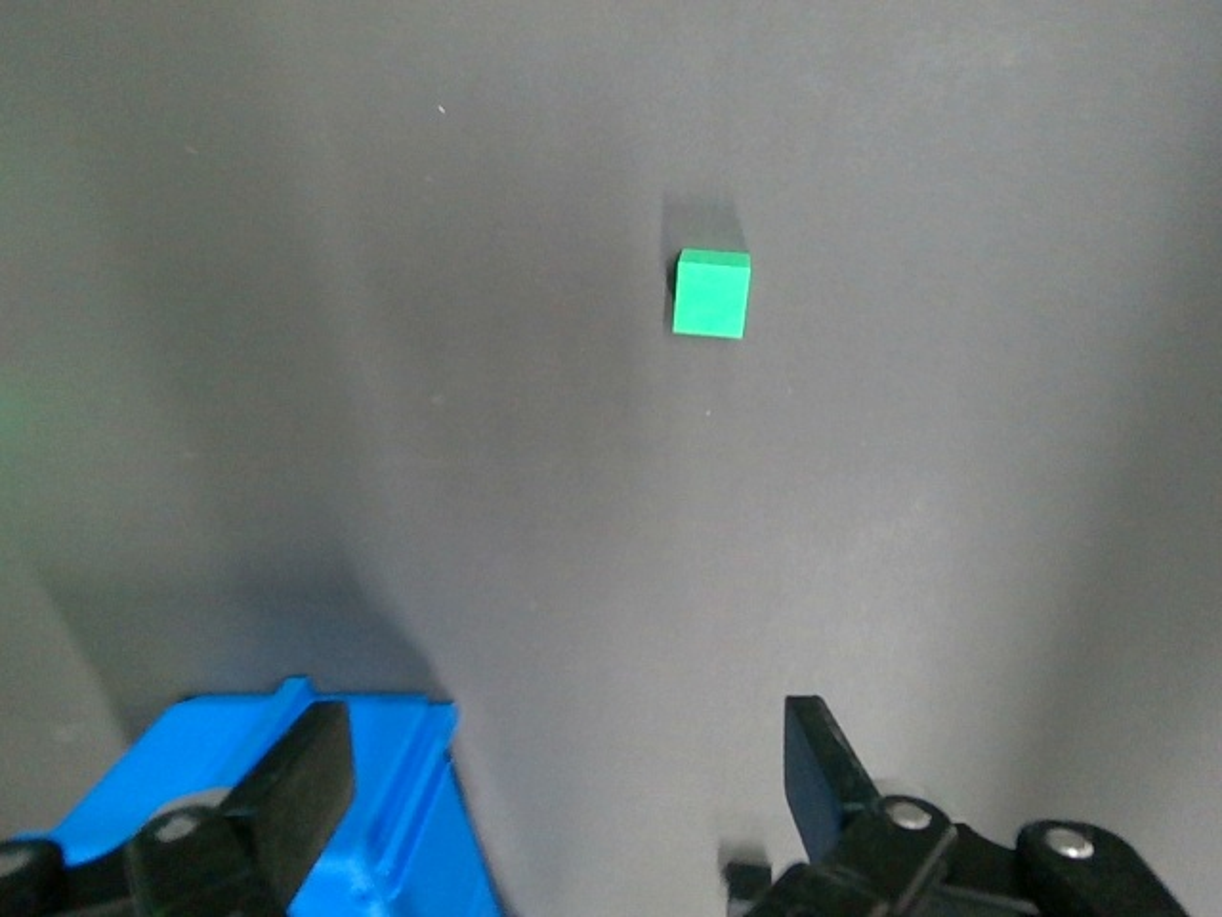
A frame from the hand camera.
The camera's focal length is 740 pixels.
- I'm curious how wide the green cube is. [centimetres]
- ~3.4cm
